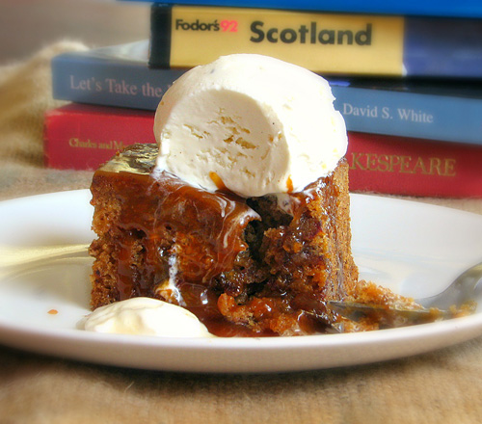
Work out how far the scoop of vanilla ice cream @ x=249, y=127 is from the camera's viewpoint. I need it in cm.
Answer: 30.7 cm
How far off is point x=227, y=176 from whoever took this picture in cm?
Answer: 31.2 cm
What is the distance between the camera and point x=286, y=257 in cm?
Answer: 31.2 cm
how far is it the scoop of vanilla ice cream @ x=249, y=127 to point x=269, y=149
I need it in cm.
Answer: 0.9 cm
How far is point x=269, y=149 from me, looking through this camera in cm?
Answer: 30.5 cm
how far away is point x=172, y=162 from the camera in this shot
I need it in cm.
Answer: 31.4 cm
